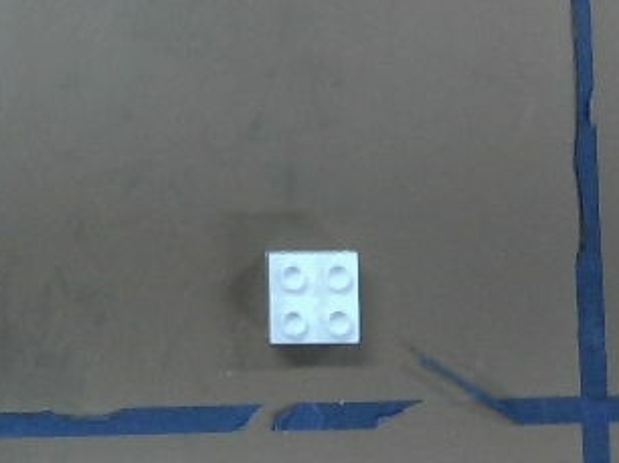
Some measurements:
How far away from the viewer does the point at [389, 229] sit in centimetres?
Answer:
36.2
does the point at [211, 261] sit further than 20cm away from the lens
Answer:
Yes.
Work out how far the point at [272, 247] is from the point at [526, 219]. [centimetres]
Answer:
9.7
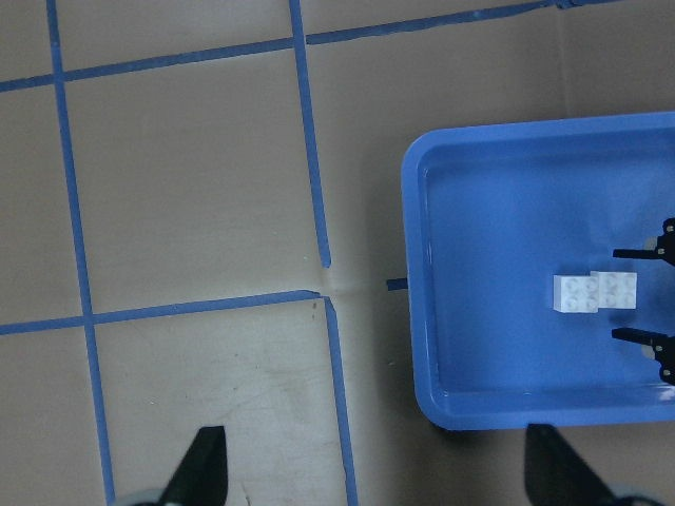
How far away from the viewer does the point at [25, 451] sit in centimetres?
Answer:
49.3
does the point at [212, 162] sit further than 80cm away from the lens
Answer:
No.
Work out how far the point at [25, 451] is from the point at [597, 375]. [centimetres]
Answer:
56.7
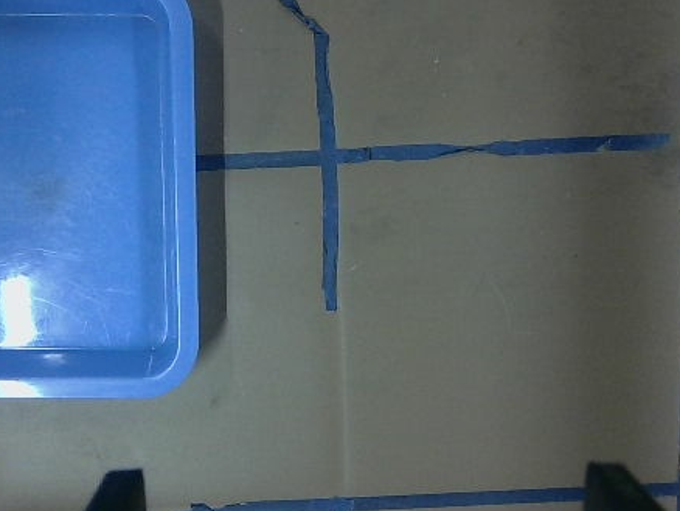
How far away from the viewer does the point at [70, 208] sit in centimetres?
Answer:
46.0
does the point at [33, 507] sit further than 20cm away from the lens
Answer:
Yes.
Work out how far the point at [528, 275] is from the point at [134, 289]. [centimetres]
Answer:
26.2
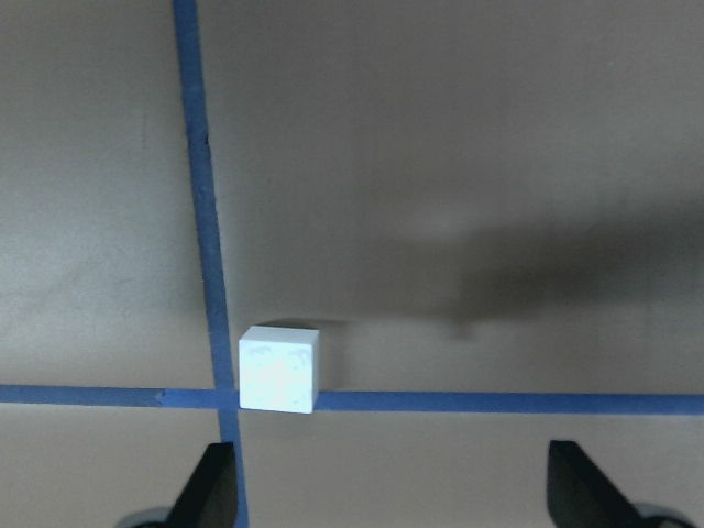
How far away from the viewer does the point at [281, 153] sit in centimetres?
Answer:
21.4
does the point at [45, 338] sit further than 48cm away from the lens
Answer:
No.
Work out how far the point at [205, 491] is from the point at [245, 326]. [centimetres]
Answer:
11.7
